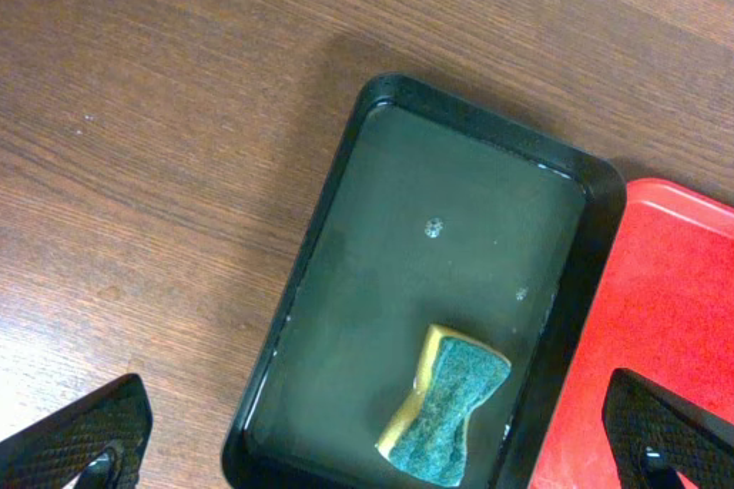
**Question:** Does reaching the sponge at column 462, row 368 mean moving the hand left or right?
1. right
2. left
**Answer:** 1

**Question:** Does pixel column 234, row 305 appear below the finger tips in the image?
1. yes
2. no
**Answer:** 2

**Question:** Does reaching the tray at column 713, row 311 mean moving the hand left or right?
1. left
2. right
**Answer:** 2

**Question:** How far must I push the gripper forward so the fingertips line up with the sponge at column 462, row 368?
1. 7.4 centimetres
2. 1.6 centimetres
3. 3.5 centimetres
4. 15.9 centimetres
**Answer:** 4

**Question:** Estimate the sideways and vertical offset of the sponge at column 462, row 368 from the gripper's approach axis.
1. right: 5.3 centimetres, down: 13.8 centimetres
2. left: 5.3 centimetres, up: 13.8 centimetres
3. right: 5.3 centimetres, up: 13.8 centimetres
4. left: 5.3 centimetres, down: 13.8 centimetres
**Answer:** 1

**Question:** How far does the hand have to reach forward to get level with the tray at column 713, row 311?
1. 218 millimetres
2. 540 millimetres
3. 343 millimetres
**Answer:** 1

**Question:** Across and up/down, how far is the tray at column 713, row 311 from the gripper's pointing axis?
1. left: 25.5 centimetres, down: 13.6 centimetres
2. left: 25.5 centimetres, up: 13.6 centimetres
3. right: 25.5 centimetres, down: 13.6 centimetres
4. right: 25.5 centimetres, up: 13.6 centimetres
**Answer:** 3

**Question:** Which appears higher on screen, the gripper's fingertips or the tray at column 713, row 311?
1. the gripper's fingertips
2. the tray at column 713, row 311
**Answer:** 2

